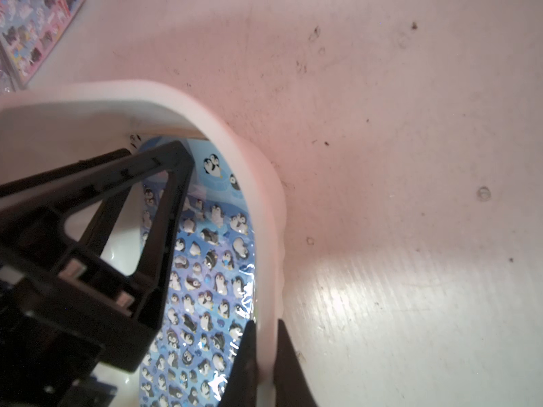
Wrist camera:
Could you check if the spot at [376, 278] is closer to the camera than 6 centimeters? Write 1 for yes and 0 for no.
0
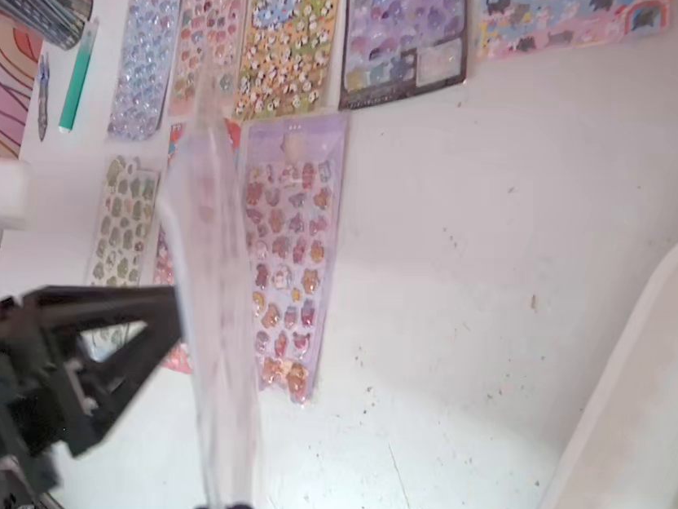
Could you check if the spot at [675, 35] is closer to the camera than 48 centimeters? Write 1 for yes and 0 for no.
1
